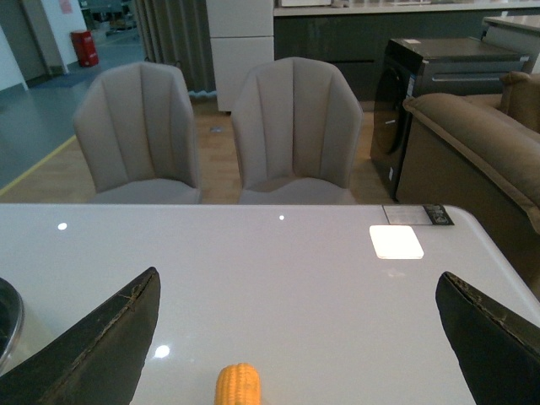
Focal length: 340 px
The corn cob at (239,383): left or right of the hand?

Left

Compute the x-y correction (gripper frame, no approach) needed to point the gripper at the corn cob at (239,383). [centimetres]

Left 4.3 cm; down 28.5 cm

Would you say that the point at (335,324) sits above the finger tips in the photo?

No

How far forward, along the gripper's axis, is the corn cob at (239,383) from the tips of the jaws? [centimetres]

Approx. 14.6 cm

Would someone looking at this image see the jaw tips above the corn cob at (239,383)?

Yes

